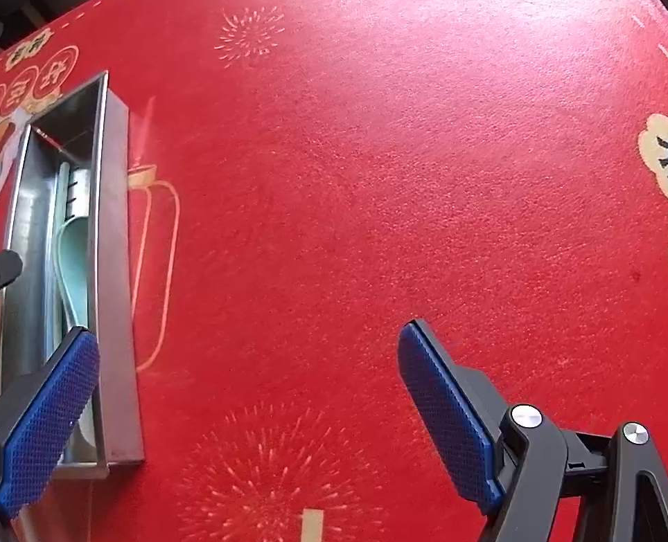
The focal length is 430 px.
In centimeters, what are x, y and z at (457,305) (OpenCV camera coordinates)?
(5.8, 1.7, 19.4)

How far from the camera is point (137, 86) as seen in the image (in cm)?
30.6

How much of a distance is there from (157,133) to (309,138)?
0.391ft

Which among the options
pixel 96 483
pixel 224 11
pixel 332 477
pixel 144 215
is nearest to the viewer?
pixel 332 477

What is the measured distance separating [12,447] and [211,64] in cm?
30.1

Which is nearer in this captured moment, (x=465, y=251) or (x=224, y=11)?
(x=465, y=251)

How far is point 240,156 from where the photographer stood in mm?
252

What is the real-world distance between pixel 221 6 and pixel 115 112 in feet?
0.46

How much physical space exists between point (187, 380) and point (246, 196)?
109 millimetres

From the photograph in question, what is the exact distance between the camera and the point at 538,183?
201mm

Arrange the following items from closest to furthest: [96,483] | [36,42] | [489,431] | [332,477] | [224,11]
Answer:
1. [489,431]
2. [332,477]
3. [96,483]
4. [224,11]
5. [36,42]

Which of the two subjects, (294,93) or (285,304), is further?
(294,93)

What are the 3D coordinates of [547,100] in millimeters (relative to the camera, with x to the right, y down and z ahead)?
(129, -92, 213)

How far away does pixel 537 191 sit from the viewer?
20.0 centimetres

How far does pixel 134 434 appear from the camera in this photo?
0.650 ft

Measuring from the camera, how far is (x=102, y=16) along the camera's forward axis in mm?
375

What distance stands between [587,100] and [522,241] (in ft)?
0.33

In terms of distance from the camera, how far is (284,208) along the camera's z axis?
0.763ft

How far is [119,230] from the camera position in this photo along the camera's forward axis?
0.24 meters

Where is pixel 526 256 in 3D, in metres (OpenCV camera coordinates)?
(0.094, -0.005, 0.192)

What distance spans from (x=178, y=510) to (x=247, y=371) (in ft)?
0.28

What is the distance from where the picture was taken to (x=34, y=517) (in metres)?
0.20

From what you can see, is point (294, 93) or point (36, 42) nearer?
point (294, 93)
